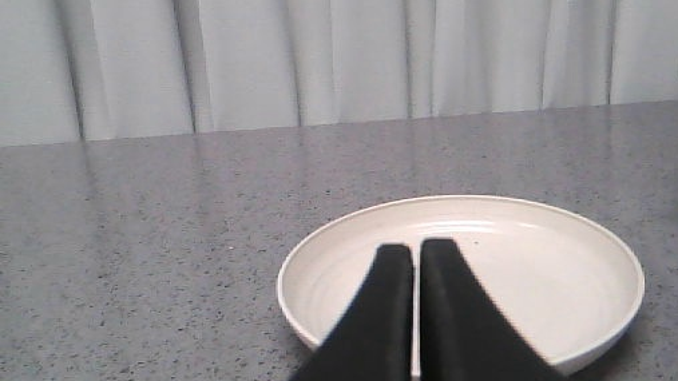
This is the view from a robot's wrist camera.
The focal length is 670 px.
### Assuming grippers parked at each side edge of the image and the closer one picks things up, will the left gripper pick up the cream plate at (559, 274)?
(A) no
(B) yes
A

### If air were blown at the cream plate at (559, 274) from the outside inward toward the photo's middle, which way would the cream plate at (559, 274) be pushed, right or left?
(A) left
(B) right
A

